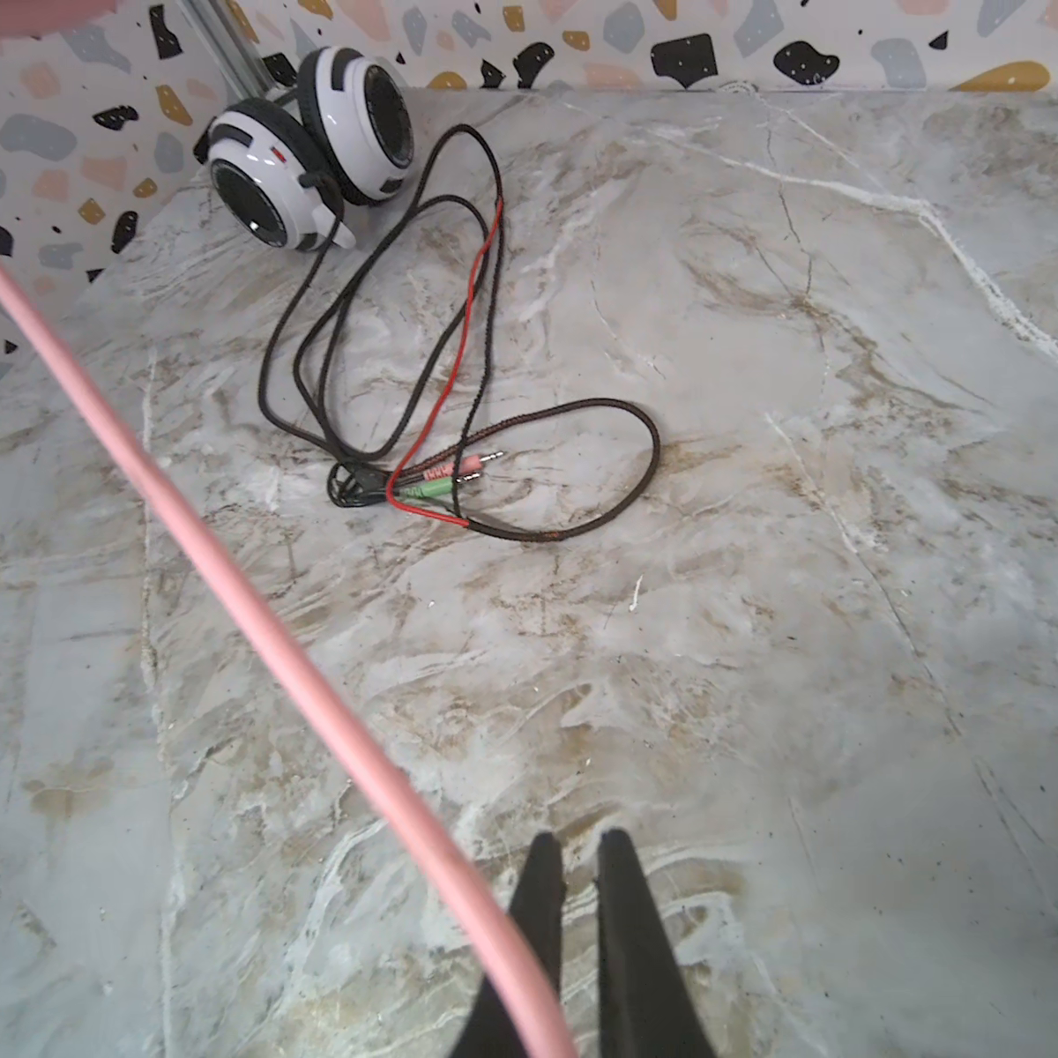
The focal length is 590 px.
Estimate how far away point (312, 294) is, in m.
0.475
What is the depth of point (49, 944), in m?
0.282
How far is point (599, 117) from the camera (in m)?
0.495
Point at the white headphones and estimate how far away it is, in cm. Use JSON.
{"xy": [291, 170], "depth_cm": 43.3}
